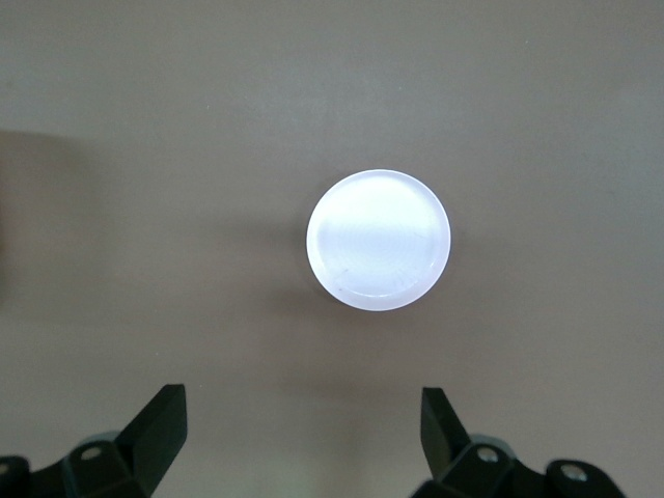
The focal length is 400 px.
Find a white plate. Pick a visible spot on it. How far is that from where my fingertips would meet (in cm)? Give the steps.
Where the fingertips would meet: at (308, 396), depth ≈ 16.4 cm
White plate: at (379, 225), depth ≈ 52.5 cm
Forward = object depth − fingertip depth = 52.5 − 16.4 = 36.1 cm
Right of the fingertips ≈ 6.9 cm
Down from the fingertips ≈ -9.2 cm
Distance = √(forward² + right² + down²) = √(36.1² + 6.9² + (-9.2)²) = 37.9 cm
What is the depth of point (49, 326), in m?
0.56
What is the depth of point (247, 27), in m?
0.48
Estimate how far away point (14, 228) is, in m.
0.54
